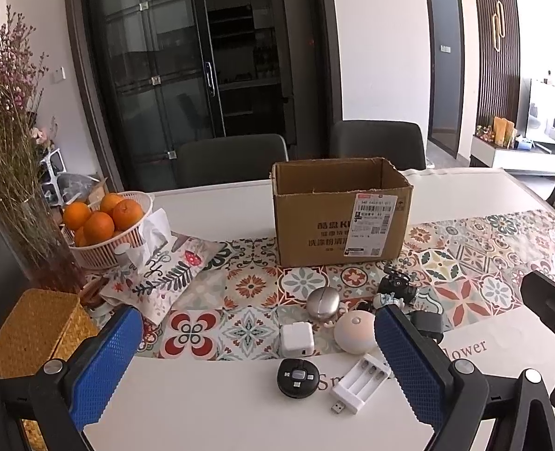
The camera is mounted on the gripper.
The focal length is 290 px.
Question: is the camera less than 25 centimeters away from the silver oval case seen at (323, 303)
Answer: No

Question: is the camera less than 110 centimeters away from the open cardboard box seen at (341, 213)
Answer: Yes

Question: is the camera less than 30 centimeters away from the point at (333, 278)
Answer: No

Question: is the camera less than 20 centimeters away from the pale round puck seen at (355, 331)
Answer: No

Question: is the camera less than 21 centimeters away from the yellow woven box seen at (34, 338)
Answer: No

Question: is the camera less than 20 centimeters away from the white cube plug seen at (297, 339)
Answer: No

